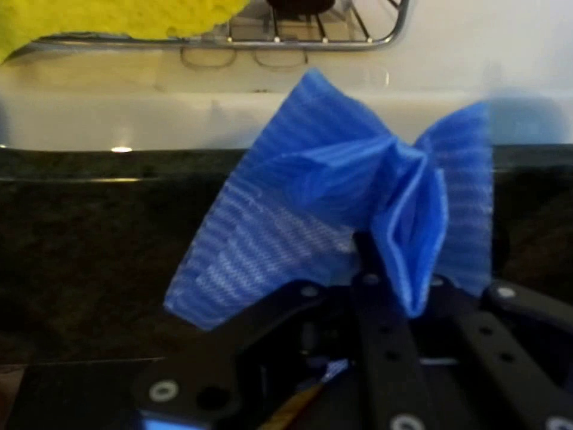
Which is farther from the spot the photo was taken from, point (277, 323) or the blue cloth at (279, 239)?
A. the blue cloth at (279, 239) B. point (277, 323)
A
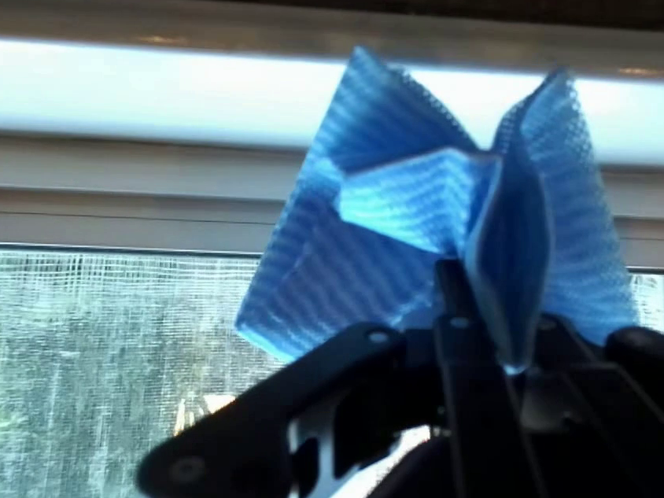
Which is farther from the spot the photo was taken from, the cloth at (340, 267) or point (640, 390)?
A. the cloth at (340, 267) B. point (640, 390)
A
